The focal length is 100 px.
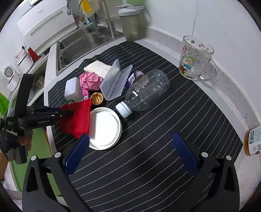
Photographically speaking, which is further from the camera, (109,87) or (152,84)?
(109,87)

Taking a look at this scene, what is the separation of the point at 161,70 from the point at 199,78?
12.4 centimetres

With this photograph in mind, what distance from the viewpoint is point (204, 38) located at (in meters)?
0.18

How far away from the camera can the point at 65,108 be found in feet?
0.75

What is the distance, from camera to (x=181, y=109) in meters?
0.22

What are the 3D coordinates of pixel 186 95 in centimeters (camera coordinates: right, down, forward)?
(14.6, -2.6, 23.4)

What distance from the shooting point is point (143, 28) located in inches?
14.13

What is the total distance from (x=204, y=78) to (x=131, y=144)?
25.3 cm

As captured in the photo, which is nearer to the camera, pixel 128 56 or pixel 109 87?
pixel 109 87

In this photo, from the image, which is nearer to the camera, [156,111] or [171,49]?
[156,111]

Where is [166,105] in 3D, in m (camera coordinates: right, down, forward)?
(0.085, 0.000, 0.230)

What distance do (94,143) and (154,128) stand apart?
13.4cm

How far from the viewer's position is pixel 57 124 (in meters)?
0.25

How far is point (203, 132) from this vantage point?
0.19 m

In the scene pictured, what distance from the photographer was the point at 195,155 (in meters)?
0.06

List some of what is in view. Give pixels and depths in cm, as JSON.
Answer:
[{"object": "white plate", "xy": [106, 129], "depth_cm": 20.9}]

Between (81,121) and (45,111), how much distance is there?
111 millimetres

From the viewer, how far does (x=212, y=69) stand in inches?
7.74
